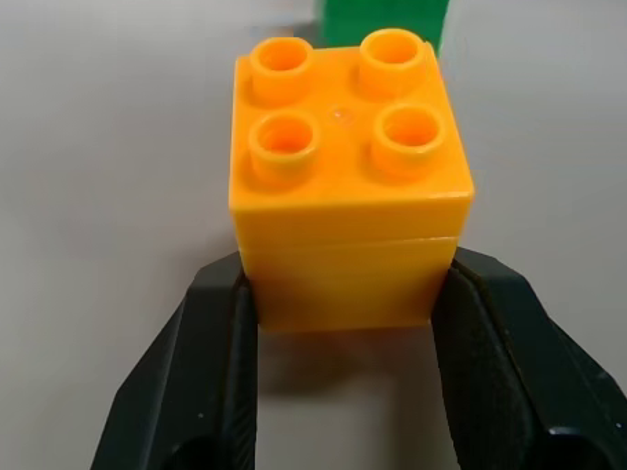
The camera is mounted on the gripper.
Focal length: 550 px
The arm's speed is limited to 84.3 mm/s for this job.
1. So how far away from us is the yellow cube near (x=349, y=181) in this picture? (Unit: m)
0.076 m.
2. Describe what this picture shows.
Two dark gripper fingers hold an orange-yellow toy brick with four round studs on top, with part of a green object behind it.
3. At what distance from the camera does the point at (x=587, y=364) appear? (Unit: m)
0.066 m.
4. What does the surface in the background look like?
Plain, light grey
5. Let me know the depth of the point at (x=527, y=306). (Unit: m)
0.074 m.
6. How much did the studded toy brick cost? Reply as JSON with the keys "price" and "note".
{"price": null, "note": "The price can't be told from the photo."}
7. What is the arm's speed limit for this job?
84.3 mm/s
